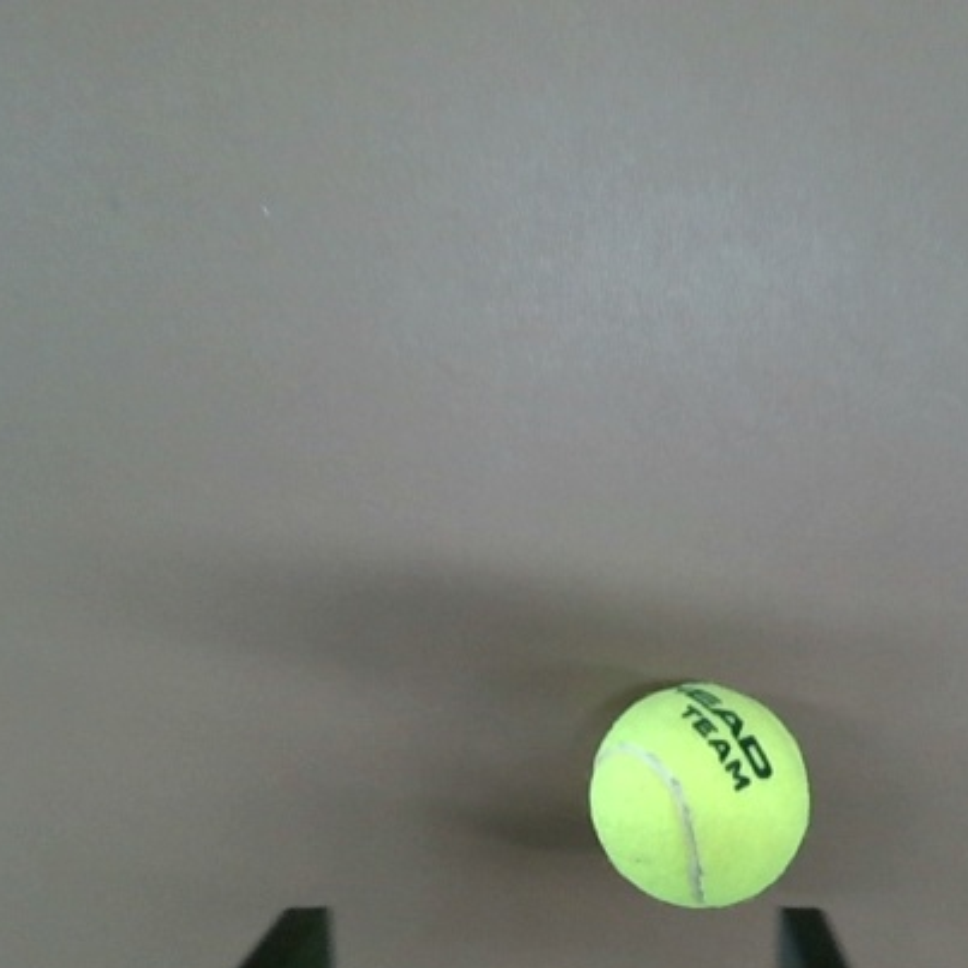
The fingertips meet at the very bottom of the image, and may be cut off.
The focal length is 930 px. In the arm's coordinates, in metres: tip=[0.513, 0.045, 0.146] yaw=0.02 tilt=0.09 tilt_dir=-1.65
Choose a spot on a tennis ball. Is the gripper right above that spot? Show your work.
Tennis ball: pixel (697, 786)
Spot straight below the gripper: (585, 695)
Offset right in the image ≈ 0.033 m
Offset up in the image ≈ -0.011 m
Image right, in the arm's axes = (cos(yaw), sin(yaw)) = (cos(0.02), sin(0.02)) = (1.000, 0.020)
Image up, in the arm's axes = (-sin(yaw), cos(yaw)) = (-0.020, 1.000)
Move = offset right * image right + offset up * image up = 0.033 * (1.000, 0.020) + (-0.011) * (-0.020, 1.000) = (0.033, -0.010) m
Target = tip + move = (0.513, 0.045) + (0.033, -0.010) = (0.546, 0.035) m
Distance to move = sqrt(0.033^2 + (-0.010)^2) = 0.034 m
Lined up (within 0.02 m)? 0.034 >= 0.02, so no
